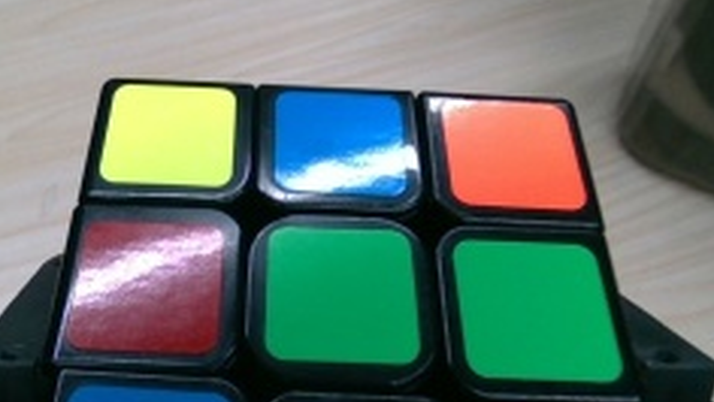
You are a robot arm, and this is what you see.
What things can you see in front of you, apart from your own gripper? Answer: A puzzle cube, a pale wood-grain surface and a blurry dark object
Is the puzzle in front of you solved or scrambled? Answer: Scrambled
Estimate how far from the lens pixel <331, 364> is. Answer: approx. 6.7 cm
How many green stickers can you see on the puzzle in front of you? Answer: Two
